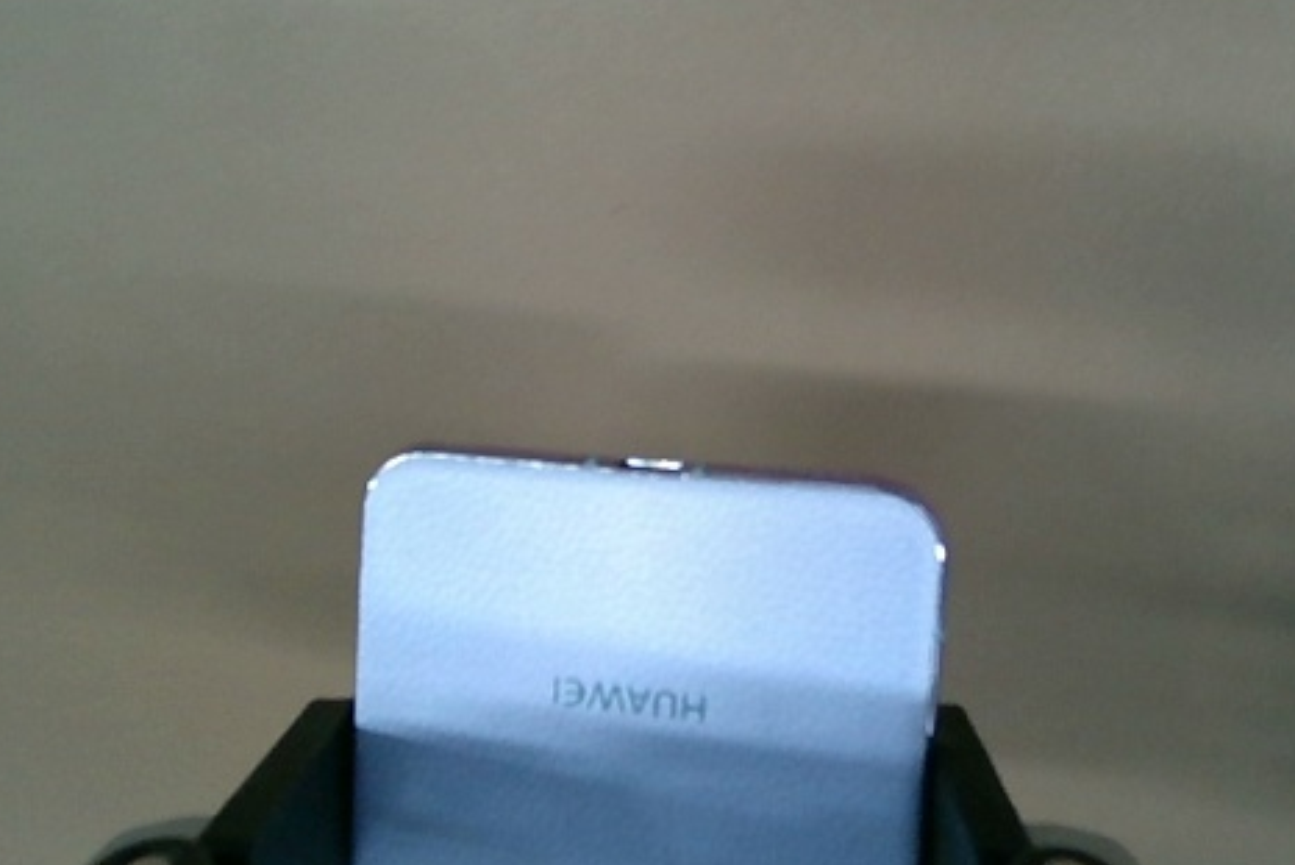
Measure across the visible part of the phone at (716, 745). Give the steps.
True size ≈ 7.2 cm
Endpoints: (357, 731), (924, 754)
Apparent size = √((924 − 357)² + (754 − 731)²) = 567 px
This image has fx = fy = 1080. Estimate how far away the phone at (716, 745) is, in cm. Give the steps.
Depth = focal length × true size ÷ apparent size = 1080 × 7.2 ÷ 567 = 13.7 cm
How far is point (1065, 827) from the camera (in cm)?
26.1
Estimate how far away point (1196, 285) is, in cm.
22.1
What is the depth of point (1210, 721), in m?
0.250
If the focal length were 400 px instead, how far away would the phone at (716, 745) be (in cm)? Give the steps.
Depth = focal length × true size ÷ apparent size = 400 × 7.2 ÷ 567 = 5.1 cm
